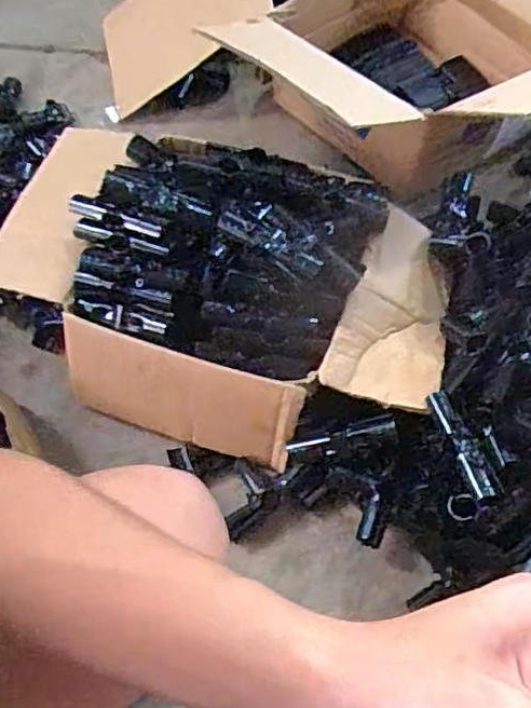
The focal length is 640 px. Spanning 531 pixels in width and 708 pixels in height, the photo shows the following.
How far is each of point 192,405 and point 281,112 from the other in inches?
20.89

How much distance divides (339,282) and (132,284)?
242mm

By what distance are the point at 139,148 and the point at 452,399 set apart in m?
0.507

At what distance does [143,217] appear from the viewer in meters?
0.763

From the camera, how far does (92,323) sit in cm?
76.9

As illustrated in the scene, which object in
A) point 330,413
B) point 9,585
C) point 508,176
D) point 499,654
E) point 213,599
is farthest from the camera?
point 508,176

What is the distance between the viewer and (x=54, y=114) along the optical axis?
1069 millimetres

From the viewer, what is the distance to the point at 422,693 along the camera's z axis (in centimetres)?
20.5

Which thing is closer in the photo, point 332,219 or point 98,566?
point 98,566

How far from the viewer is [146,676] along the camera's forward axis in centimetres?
26.5

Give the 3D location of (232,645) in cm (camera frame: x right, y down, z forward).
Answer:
(-1.3, 11.2, 23.9)

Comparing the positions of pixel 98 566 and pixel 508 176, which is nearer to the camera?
pixel 98 566

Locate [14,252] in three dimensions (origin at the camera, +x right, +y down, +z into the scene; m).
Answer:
(-0.315, -0.127, 0.814)

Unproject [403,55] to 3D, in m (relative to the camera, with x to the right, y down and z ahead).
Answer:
(0.232, -0.502, 1.109)

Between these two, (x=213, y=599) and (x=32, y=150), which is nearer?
(x=213, y=599)

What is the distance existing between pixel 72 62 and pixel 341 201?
0.697 meters

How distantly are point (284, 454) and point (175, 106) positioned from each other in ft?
2.044

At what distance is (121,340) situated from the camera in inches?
29.91

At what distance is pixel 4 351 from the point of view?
3.020 ft

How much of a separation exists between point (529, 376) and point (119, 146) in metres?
0.588

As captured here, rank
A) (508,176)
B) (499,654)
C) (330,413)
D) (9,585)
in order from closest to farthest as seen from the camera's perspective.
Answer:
(499,654)
(9,585)
(330,413)
(508,176)

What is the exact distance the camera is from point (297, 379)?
0.721 metres

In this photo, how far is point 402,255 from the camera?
0.791 metres
